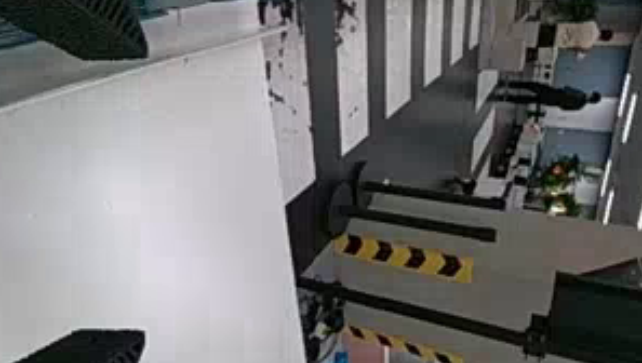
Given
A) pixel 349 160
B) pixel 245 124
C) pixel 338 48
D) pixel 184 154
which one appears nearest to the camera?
pixel 184 154

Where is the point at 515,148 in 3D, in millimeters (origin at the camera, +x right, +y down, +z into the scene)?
(4474, -769, 10771)

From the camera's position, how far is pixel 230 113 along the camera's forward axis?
561mm

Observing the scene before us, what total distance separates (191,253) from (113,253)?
0.109 m

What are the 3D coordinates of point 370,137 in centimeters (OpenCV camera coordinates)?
(32.7, -29.1, 310.1)

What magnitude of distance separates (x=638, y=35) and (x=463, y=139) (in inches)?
351.91

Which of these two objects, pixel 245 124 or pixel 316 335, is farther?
pixel 316 335

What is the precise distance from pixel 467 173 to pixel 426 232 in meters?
4.344

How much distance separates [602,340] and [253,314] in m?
1.386

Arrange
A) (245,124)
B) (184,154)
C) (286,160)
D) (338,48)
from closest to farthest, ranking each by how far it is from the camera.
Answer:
(184,154) < (245,124) < (286,160) < (338,48)

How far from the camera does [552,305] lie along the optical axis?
161.2 cm

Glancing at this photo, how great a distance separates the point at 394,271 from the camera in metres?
2.697

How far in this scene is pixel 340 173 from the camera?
2754mm

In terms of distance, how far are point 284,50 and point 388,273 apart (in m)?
1.411

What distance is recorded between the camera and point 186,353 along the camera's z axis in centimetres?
55.0

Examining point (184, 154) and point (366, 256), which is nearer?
point (184, 154)

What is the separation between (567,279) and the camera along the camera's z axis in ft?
5.233

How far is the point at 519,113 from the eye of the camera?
1311.0 centimetres

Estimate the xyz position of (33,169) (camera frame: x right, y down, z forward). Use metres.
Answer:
(-0.222, -0.009, 0.360)

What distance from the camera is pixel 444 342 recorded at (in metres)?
2.687

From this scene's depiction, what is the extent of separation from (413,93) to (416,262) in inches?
66.82

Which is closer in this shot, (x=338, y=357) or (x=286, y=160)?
(x=286, y=160)

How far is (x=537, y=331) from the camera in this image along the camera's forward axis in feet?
5.240
